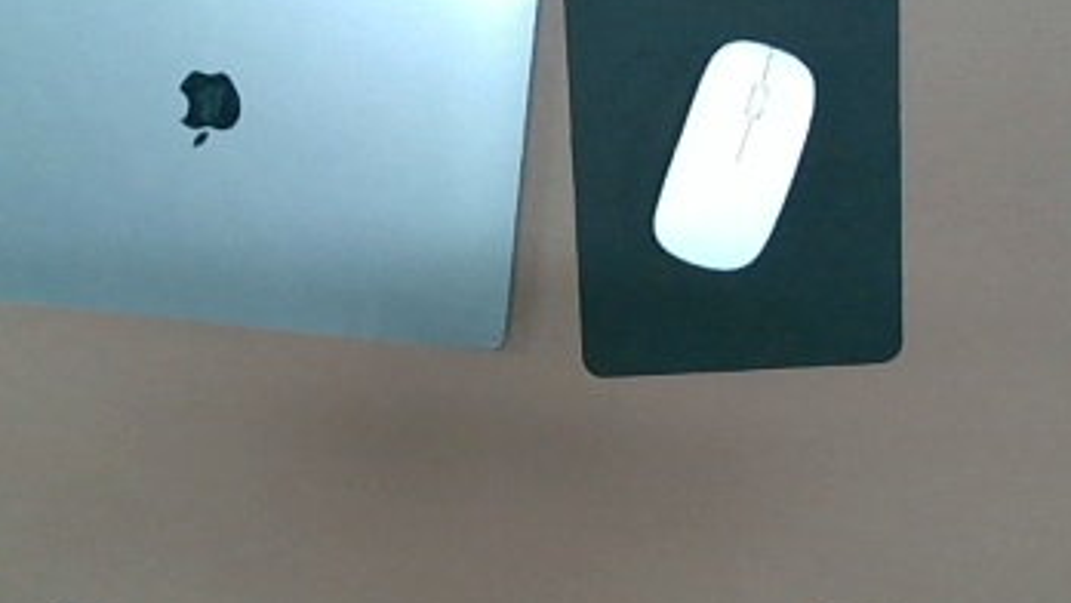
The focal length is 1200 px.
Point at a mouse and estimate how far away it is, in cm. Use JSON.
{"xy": [740, 146], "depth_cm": 59.0}
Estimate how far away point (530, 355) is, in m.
0.611
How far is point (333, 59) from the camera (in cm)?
57.9
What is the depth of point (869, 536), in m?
0.624
